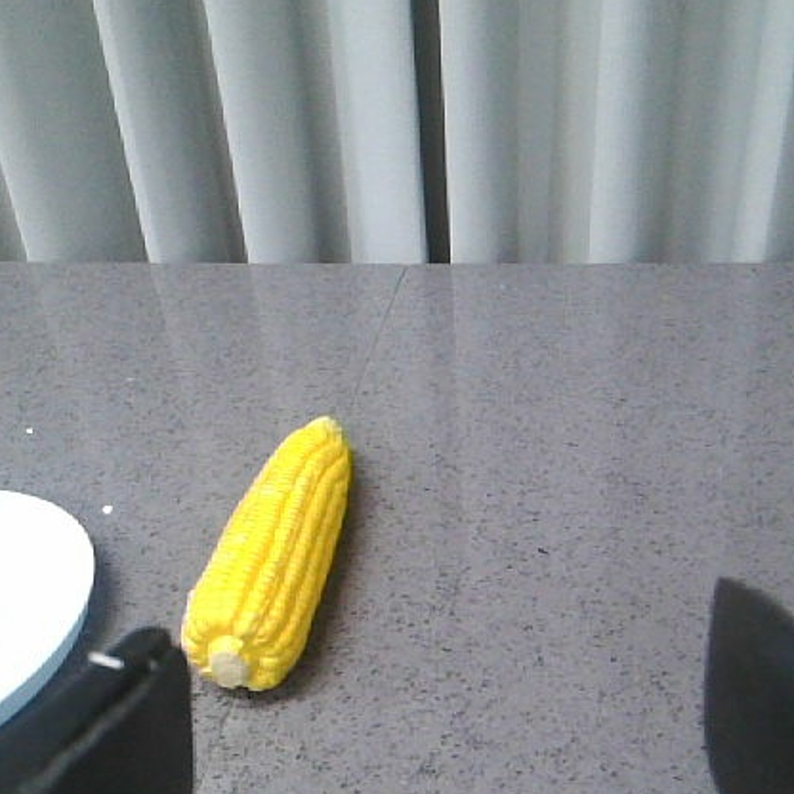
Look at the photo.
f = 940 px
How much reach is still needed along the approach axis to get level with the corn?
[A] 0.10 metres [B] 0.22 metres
B
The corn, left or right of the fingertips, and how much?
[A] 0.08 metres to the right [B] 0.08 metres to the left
B
